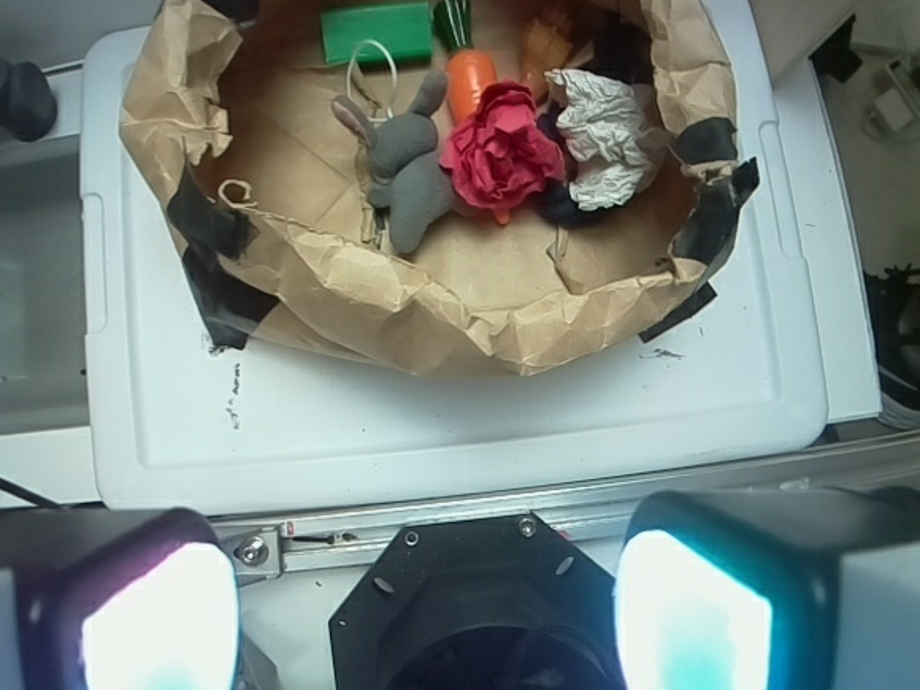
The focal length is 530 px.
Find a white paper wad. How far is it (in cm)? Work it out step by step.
Position in the image: (605, 126)
Edge pixels: (567, 142), (652, 125)
Size in the image = sqrt((652 - 567)**2 + (142 - 125)**2) = 87 px
Physical size ~ 4.3 cm
Depth = focal length * physical size / size in the image = 530 * 4.3 / 87 = 26.2 cm
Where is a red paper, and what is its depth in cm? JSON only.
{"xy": [502, 151], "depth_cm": 24.1}
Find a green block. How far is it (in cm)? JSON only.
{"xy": [376, 32], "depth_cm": 29.0}
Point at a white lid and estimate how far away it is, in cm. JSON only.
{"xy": [402, 425], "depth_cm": 28.6}
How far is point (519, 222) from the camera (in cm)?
29.5
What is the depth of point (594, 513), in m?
0.278
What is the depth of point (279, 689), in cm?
27.5
